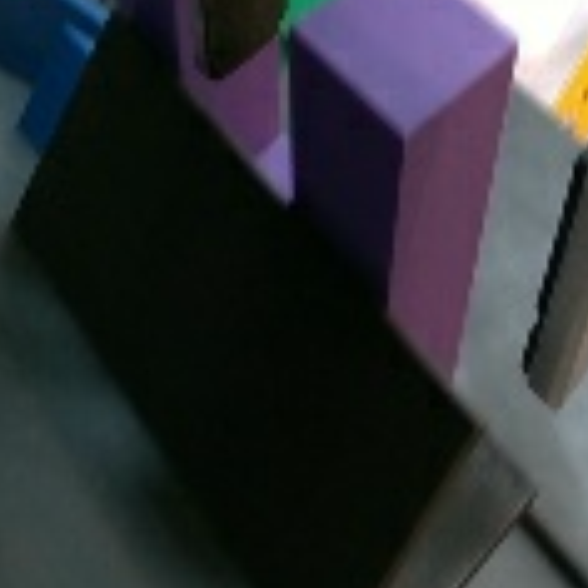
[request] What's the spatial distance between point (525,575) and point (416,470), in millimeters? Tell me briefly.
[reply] In the real scene, point (525,575) and point (416,470) are separated by 184 mm, point to point.
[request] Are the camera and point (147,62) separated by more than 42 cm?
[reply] No
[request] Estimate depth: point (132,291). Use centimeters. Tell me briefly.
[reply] Seen from the camera, point (132,291) lies at a depth of 17.9 cm.
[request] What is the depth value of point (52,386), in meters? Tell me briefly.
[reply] Along the camera's viewing axis, point (52,386) is 0.158 m out.
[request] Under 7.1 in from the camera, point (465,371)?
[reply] No
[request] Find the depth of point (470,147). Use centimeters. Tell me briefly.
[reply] Point (470,147) sits 14.6 cm from the camera.
